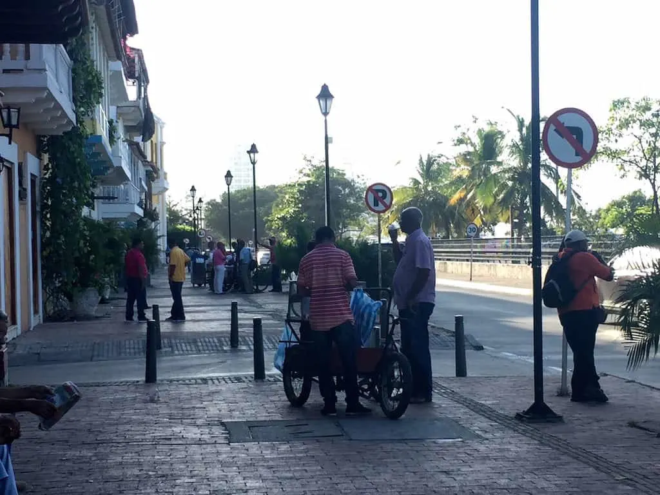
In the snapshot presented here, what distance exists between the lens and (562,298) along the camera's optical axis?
10391mm

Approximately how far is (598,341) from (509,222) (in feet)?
149

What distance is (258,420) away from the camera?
9438 mm

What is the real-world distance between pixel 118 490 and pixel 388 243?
21772 mm

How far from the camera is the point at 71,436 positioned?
872cm

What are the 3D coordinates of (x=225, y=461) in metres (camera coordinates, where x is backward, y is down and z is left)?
(-7.65, 1.59, 0.77)

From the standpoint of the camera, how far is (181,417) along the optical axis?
9.63 m

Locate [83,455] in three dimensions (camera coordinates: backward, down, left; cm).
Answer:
(-791, 159, 188)

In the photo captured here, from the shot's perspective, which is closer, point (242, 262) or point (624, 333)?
point (624, 333)

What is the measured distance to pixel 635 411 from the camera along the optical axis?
32.6ft

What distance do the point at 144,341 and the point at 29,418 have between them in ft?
25.8

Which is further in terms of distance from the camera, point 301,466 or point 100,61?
point 100,61

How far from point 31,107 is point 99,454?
11651mm

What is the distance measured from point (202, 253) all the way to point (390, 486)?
40895mm

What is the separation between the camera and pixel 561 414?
382 inches

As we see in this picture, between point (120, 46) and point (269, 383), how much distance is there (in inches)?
954

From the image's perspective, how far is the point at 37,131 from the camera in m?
20.9

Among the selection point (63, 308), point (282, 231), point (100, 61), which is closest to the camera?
point (63, 308)

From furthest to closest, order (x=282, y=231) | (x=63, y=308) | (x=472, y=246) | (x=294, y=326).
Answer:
(x=282, y=231) > (x=472, y=246) > (x=63, y=308) > (x=294, y=326)

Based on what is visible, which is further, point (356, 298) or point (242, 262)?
point (242, 262)

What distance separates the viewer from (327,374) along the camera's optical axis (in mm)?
9602

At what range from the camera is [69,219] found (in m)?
22.0

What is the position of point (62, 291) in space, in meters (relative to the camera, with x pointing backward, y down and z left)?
(-22.27, 0.95, 5.77)
